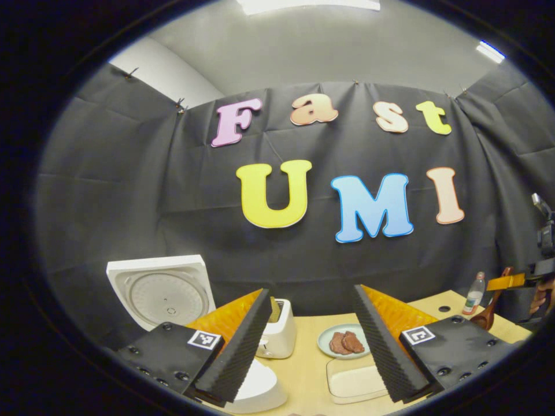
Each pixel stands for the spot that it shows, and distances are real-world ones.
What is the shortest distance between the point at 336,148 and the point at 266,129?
38.6 centimetres

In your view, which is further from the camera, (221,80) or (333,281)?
(221,80)

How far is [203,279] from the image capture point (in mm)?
402

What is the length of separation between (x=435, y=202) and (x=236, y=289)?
1.089m

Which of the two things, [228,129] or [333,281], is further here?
[228,129]

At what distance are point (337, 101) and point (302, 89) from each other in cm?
23.8

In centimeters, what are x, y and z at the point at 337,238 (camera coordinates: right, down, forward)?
(25.6, 15.0, 75.7)

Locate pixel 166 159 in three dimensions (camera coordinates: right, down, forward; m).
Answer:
(-0.717, -0.340, 0.987)

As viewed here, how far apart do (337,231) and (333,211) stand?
0.105 m

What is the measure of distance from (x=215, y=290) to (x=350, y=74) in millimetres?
2917

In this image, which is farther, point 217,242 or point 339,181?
point 217,242

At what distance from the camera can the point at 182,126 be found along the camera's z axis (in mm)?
1031

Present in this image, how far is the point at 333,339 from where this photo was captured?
1.548 feet

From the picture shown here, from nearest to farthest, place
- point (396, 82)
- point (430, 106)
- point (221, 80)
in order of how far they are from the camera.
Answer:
point (430, 106)
point (396, 82)
point (221, 80)

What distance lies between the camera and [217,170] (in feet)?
3.007

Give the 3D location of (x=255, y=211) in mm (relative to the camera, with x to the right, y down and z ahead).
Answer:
(-100, 16, 842)

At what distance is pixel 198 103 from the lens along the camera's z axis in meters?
1.780

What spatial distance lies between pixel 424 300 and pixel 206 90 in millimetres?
3167

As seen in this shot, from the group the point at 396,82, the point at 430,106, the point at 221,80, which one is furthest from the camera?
the point at 221,80

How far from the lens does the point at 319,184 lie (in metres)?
0.799

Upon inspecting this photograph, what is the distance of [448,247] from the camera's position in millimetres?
586

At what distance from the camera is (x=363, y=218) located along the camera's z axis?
731 mm

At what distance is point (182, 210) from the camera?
922mm
